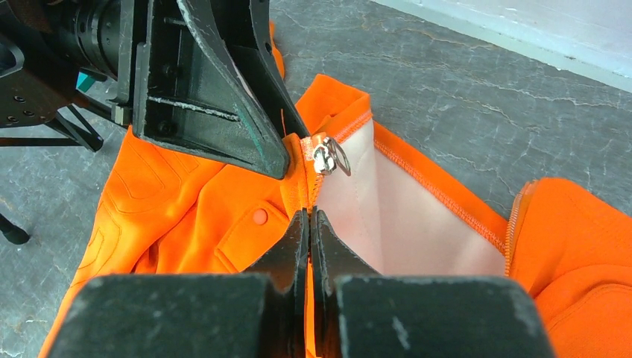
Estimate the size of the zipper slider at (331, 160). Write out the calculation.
Actual size ≈ 1.7 cm
Endpoints: (331, 173), (332, 138)
Size in the image = √((332 − 331)² + (173 − 138)²) = 35 px
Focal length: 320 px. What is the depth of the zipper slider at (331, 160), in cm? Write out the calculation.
Distance = focal length × actual size ÷ size in the image = 320 × 1.7 ÷ 35 = 15.5 cm
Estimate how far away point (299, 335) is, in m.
0.061
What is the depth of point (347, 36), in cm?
38.1
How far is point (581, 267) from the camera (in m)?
0.210
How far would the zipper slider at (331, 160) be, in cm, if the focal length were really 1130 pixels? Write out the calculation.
Distance = focal length × actual size ÷ size in the image = 1130 × 1.7 ÷ 35 = 54.9 cm
